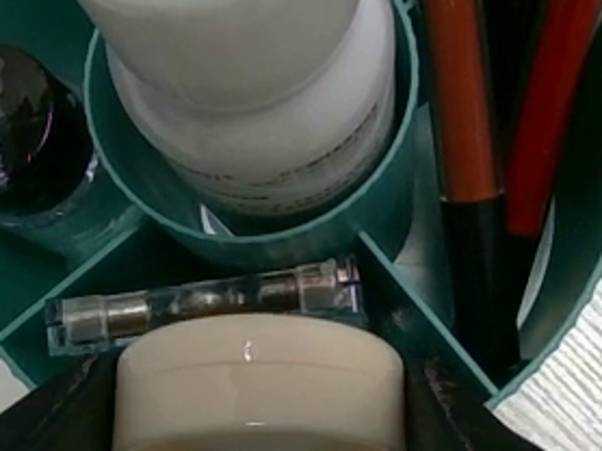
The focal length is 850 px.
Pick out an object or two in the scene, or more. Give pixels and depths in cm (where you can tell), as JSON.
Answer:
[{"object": "round cream compact", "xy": [258, 421], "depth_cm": 12.4}, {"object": "clear vial", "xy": [204, 302]}, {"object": "small black-capped bottle", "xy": [1, 122], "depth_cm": 16.6}]

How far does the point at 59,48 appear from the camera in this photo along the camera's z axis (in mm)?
216

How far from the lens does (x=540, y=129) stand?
0.591 feet

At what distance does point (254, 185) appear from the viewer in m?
0.135

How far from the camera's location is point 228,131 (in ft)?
0.386

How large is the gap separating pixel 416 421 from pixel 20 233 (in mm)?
107

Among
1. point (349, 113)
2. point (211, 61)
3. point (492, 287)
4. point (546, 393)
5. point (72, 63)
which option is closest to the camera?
point (211, 61)

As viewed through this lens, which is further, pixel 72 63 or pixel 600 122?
pixel 72 63

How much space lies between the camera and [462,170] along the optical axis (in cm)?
18.2

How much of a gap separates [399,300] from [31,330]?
0.081 metres

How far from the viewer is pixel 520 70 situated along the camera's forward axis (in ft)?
0.602

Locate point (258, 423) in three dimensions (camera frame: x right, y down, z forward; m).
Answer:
(-0.006, 0.029, 0.124)

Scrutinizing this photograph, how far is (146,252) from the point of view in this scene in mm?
192

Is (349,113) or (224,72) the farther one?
(349,113)

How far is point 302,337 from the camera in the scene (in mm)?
129

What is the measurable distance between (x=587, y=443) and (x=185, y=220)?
14.3 centimetres

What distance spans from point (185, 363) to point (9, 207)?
0.227 ft

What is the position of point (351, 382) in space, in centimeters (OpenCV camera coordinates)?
(0.8, 2.4, 13.0)
